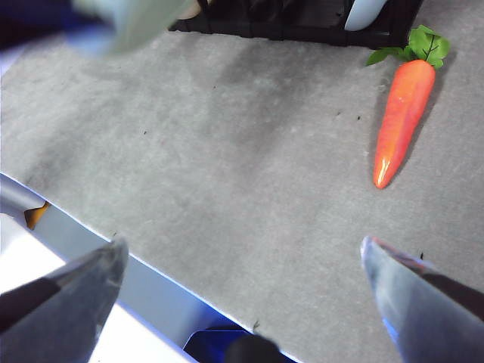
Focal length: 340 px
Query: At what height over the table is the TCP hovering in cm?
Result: roughly 20.9 cm
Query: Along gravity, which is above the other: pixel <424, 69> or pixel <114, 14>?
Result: pixel <114, 14>
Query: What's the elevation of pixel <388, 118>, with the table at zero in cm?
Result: roughly 2.5 cm
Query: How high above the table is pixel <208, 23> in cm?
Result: roughly 1.7 cm
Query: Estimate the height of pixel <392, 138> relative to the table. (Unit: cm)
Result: roughly 2.2 cm
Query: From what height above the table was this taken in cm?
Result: roughly 33.1 cm
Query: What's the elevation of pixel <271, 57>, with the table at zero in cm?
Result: roughly 0.0 cm
